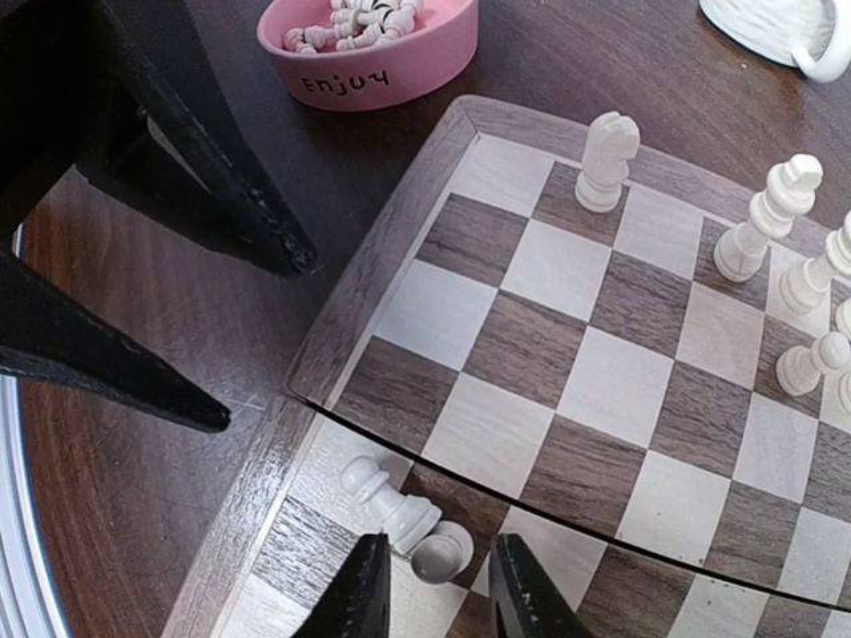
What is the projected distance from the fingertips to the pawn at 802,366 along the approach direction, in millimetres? 32mm
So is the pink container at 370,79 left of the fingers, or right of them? left
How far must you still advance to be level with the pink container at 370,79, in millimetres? 164mm
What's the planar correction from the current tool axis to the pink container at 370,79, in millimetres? left by 32mm; up by 113mm
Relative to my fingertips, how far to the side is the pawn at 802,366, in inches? right by 4.6in
